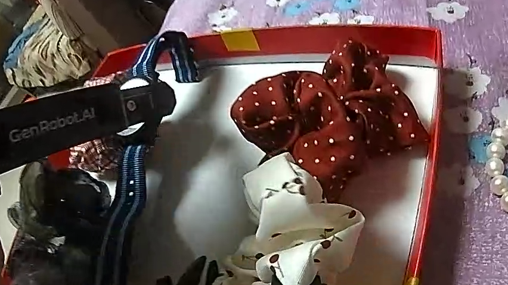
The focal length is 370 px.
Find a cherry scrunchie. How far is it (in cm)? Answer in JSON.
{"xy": [343, 116], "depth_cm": 14.3}
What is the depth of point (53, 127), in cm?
10.1
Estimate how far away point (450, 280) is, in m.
0.144
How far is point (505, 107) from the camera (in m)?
0.164
